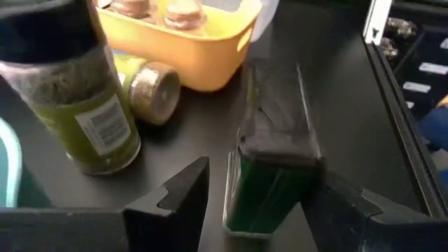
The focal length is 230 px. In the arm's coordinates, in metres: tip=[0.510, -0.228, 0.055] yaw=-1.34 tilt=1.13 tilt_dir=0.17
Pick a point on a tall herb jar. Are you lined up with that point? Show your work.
Tall herb jar: at (73, 98)
Spot straight below the gripper: (246, 167)
Gap right in the image ~ -0.082 m
Gap up in the image ~ 0.018 m
Image right, in the arm's axes = (cos(yaw), sin(yaw)) = (cos(-1.34), sin(-1.34)) = (0.229, -0.973)
Image up, in the arm's axes = (-sin(yaw), cos(yaw)) = (0.973, 0.229)
Move = gap right * image right + gap up * image up = -0.082 * (0.229, -0.973) + 0.018 * (0.973, 0.229) = (-0.001, 0.084) m
Goal = tip + move = (0.510, -0.228) + (-0.001, 0.084) = (0.509, -0.144) m
Distance to move = sqrt((-0.001)**2 + 0.084**2) = 0.084 m
Lined up (within 0.02 m)? 0.084 >= 0.02, so no
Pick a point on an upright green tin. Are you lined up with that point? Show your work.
Upright green tin: at (269, 174)
Spot straight below the gripper: (246, 167)
Gap right in the image ~ 0.002 m
Gap up in the image ~ -0.020 m
Image right, in the arm's axes = (cos(yaw), sin(yaw)) = (cos(-1.34), sin(-1.34)) = (0.229, -0.973)
Image up, in the arm's axes = (-sin(yaw), cos(yaw)) = (0.973, 0.229)
Move = gap right * image right + gap up * image up = 0.002 * (0.229, -0.973) + (-0.020) * (0.973, 0.229) = (-0.019, -0.007) m
Goal = tip + move = (0.510, -0.228) + (-0.019, -0.007) = (0.491, -0.235) m
Distance to move = sqrt((-0.019)**2 + (-0.007)**2) = 0.02025 m
Lined up (within 0.02 m)? 0.02025 >= 0.02, so no
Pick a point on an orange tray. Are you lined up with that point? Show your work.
Orange tray: at (203, 48)
Spot straight below the gripper: (246, 167)
Gap right in the image ~ -0.029 m
Gap up in the image ~ 0.097 m
Image right, in the arm's axes = (cos(yaw), sin(yaw)) = (cos(-1.34), sin(-1.34)) = (0.229, -0.973)
Image up, in the arm's axes = (-sin(yaw), cos(yaw)) = (0.973, 0.229)
Move = gap right * image right + gap up * image up = -0.029 * (0.229, -0.973) + 0.097 * (0.973, 0.229) = (0.088, 0.050) m
Goal = tip + move = (0.510, -0.228) + (0.088, 0.050) = (0.598, -0.178) m
Distance to move = sqrt(0.088**2 + 0.050**2) = 0.101 m
Lined up (within 0.02 m)? 0.101 >= 0.02, so no
